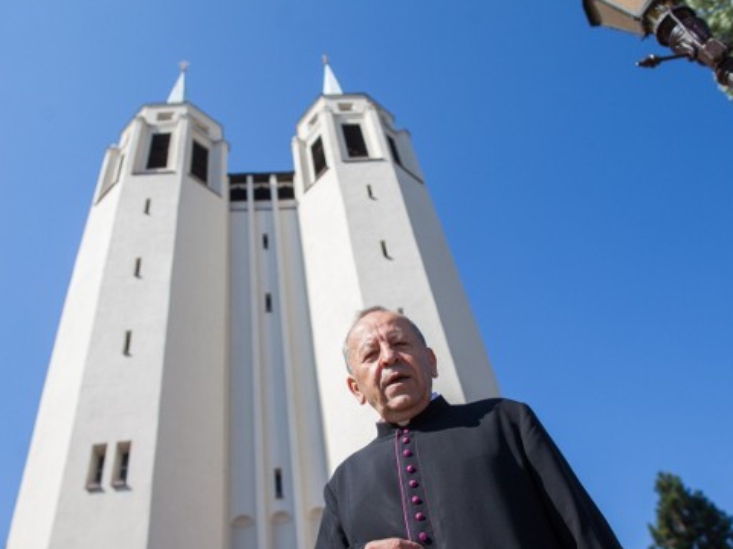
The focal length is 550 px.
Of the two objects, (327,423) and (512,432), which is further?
(327,423)

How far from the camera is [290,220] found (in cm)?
2025

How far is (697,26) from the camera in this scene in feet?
13.3

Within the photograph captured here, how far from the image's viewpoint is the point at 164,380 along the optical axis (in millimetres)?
12377

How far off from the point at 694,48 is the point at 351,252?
11614 mm

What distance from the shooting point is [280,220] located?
20242mm

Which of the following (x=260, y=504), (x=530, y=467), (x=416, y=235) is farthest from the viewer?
(x=416, y=235)

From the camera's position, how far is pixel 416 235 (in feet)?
52.3

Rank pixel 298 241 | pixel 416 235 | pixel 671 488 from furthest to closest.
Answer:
pixel 671 488
pixel 298 241
pixel 416 235

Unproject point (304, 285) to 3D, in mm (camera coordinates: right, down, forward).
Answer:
(-2015, 378, 17807)

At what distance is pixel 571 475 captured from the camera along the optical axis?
2.15m

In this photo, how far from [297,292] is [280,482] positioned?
622 cm

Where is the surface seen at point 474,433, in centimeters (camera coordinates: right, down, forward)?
(45, 68, 232)

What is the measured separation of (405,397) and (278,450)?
12.2m

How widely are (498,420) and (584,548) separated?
624mm

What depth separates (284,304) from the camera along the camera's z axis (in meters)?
17.3

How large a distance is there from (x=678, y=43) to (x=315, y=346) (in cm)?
1274

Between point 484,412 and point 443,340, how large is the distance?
1063 centimetres

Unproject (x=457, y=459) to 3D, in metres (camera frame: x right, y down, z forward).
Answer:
(0.37, 0.76, 2.25)

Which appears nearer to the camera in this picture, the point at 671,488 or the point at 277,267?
the point at 277,267

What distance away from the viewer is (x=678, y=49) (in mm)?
4182

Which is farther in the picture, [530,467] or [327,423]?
[327,423]

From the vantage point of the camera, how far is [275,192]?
21.4 m
